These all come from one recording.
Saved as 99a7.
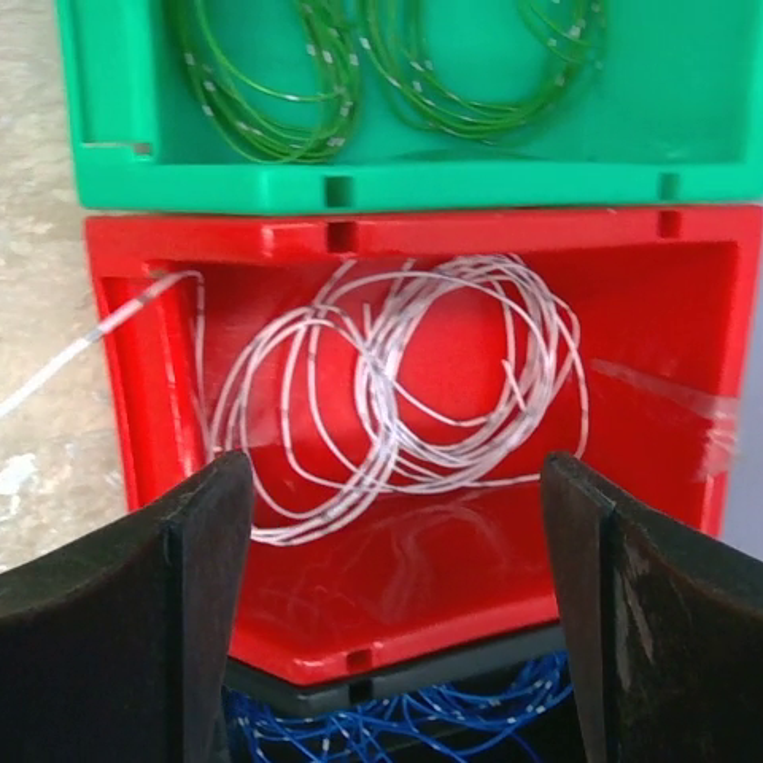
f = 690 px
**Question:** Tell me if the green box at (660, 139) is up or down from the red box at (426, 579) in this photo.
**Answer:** up

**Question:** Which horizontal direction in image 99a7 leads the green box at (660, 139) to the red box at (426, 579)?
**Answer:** left

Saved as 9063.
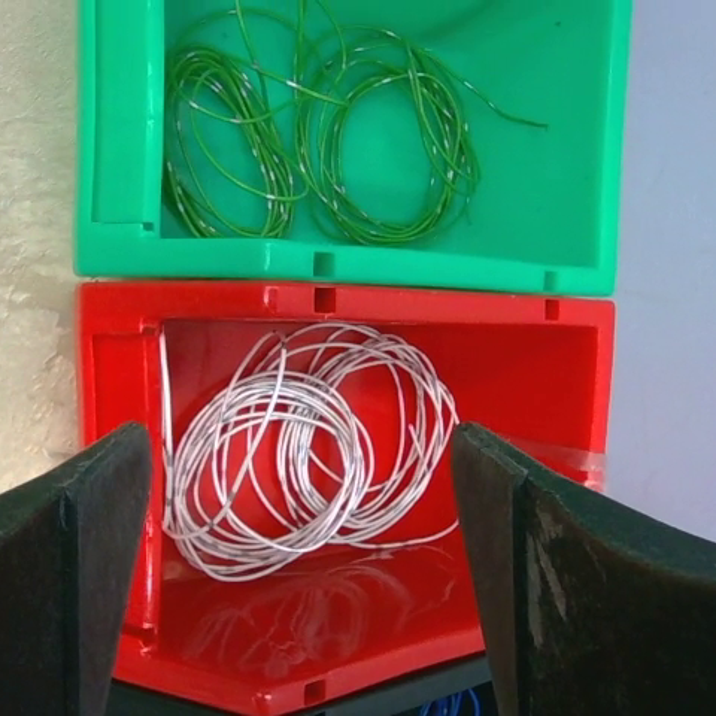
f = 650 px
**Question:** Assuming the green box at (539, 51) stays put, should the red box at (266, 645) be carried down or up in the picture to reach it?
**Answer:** up

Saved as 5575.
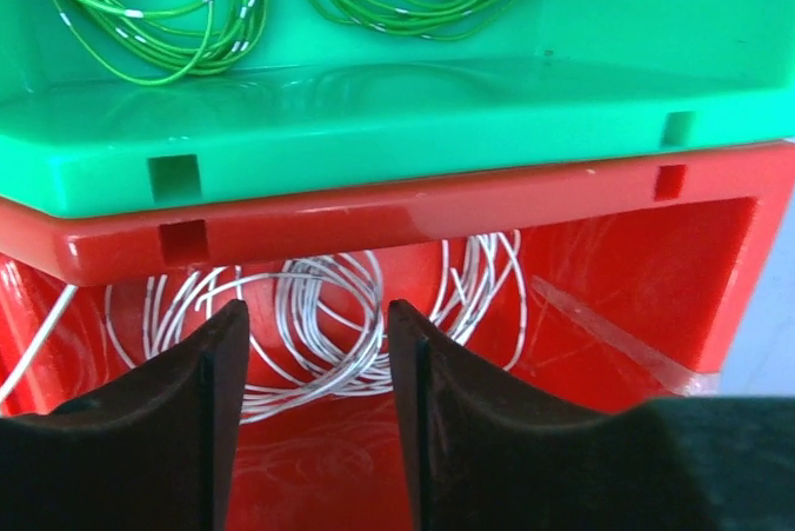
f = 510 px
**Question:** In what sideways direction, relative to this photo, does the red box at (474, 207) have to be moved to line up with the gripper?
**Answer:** left

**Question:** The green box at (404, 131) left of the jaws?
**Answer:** nope

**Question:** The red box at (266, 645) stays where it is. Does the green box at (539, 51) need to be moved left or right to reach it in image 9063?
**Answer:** left

